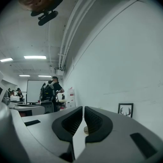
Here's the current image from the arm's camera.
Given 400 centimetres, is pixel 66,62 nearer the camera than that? Yep.
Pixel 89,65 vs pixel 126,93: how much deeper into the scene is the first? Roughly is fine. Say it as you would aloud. Sixty centimetres.
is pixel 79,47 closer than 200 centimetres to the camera Yep.
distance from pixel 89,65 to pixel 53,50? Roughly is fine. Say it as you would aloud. Two hundred fifty-six centimetres.
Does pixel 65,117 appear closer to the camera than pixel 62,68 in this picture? Yep.
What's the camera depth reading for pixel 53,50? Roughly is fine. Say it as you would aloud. Two hundred twenty-four centimetres.
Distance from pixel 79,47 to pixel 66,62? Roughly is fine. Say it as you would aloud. Two hundred three centimetres.
